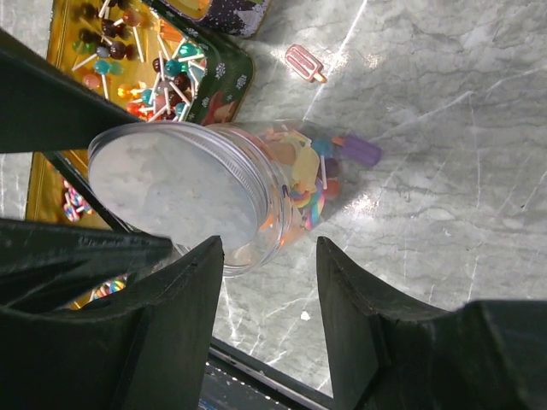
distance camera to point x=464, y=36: 7 inches
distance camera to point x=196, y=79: 10 inches
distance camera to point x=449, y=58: 8 inches
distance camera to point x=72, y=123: 6 inches
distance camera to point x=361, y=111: 9 inches
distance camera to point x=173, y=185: 6 inches
